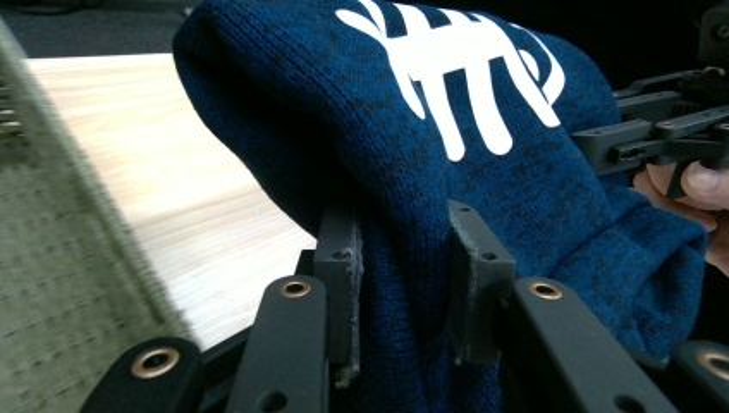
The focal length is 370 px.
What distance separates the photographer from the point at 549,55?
0.19m

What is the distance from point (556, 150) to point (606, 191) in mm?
60

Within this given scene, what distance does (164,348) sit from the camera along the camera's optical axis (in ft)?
0.20

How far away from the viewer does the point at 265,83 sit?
0.08m

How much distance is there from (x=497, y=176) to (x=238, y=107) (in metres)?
0.10

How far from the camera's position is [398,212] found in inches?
3.40

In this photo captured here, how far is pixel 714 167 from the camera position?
0.617ft

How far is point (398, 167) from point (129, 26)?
1.97 m

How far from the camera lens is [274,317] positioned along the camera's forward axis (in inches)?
2.49

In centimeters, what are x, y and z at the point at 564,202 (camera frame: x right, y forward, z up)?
(8.4, 15.7, 0.2)

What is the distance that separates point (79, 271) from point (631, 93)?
0.38 m

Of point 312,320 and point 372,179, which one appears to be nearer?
point 312,320

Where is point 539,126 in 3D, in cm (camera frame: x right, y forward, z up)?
(7.5, 16.0, 3.5)

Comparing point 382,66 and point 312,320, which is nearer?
point 312,320

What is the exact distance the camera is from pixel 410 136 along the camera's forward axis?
88 millimetres

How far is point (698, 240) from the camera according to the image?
0.18m

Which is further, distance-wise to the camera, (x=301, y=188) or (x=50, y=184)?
(x=50, y=184)

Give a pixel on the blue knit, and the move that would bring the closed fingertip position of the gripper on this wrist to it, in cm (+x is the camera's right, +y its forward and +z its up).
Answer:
(482, 164), offset (3.5, 2.8, 2.4)
